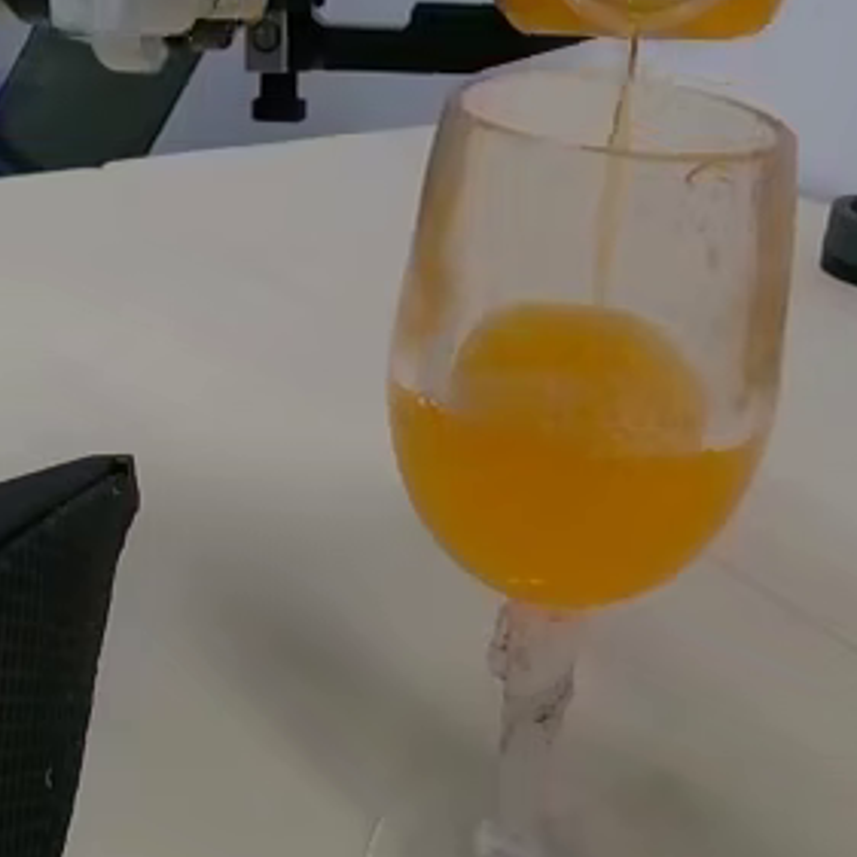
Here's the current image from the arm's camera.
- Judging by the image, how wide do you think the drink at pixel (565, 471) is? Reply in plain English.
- 0.056 meters wide.
